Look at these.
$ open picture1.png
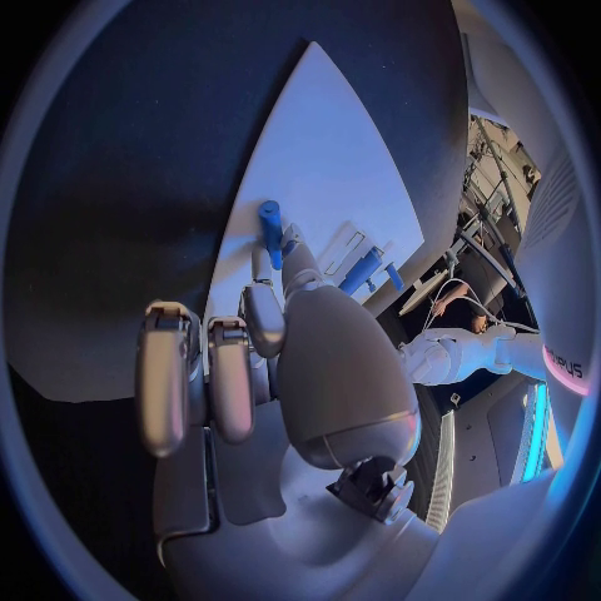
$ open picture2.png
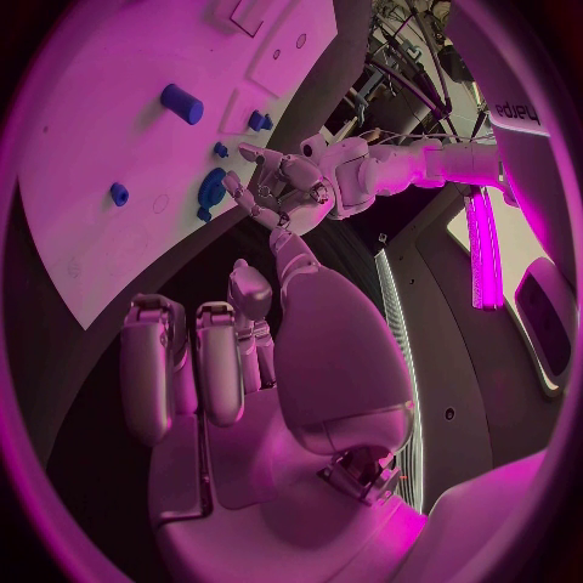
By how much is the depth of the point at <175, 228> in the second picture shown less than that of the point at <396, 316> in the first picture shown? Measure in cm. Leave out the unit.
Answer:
189.2
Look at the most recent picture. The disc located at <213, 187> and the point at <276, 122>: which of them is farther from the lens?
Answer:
point at <276, 122>
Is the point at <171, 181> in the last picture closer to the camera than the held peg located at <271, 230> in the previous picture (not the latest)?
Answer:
No
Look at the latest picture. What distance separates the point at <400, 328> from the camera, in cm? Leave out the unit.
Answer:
175.7
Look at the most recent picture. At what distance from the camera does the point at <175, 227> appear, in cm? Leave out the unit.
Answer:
21.9
